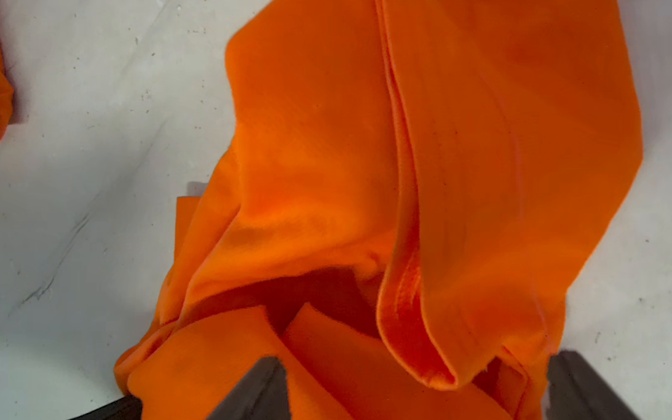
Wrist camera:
Prompt: From this vantage point, how far off is pixel [637, 400]?
A. 5.9 in B. 11.2 in C. 1.7 in D. 3.2 in
Response: A

Prompt: Which is further into the scene, pixel [305, 47] or pixel [13, 358]?
A. pixel [13, 358] B. pixel [305, 47]
Response: A

Prompt: Pixel [641, 315] is how far from the camera?
A. 3.3 in B. 1.9 in C. 1.1 in D. 5.7 in
Response: D

Prompt: I need to know which of pixel [39, 348] and pixel [104, 323] is farther from the camera.
A. pixel [39, 348] B. pixel [104, 323]
Response: A

